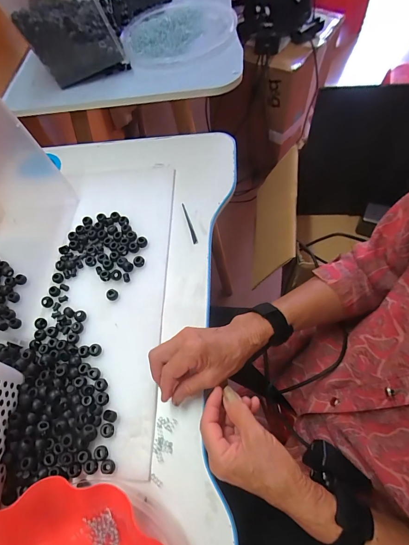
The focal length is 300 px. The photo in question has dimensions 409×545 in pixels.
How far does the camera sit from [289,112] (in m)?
1.171

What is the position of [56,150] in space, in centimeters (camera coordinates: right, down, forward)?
(-32.3, -25.6, 66.8)

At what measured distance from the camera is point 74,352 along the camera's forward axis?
407 mm

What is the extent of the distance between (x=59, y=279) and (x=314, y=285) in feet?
1.272

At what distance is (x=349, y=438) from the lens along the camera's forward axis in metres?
0.333

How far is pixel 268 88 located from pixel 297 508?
119.3 cm

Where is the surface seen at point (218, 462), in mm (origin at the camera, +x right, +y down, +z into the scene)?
(13, 190, 280)

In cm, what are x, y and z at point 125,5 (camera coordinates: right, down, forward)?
(-19.5, -62.1, 80.0)

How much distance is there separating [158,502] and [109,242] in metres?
0.386

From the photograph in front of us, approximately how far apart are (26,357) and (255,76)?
3.399 feet

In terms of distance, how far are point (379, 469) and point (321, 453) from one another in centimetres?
5.3

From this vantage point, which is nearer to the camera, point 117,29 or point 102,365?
point 102,365

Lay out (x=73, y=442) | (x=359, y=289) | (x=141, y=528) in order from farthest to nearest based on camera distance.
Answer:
(x=359, y=289), (x=73, y=442), (x=141, y=528)

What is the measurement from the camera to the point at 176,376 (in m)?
0.340

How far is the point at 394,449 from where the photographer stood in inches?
11.54

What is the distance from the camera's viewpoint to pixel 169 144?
0.640m

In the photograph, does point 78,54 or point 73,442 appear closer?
point 73,442

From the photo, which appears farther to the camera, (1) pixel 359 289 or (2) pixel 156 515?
(1) pixel 359 289

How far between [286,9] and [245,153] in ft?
1.389

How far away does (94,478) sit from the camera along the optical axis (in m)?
0.331

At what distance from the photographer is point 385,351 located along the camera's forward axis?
1.027 feet

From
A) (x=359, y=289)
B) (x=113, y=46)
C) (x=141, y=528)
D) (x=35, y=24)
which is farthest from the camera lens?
(x=113, y=46)

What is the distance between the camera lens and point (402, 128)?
0.663m
